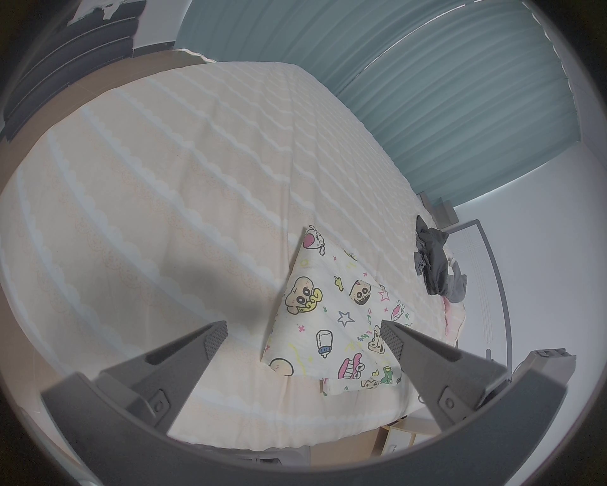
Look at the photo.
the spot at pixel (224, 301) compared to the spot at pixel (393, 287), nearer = The spot at pixel (224, 301).
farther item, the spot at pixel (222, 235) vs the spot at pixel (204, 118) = The spot at pixel (204, 118).
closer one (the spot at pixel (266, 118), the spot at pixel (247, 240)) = The spot at pixel (247, 240).
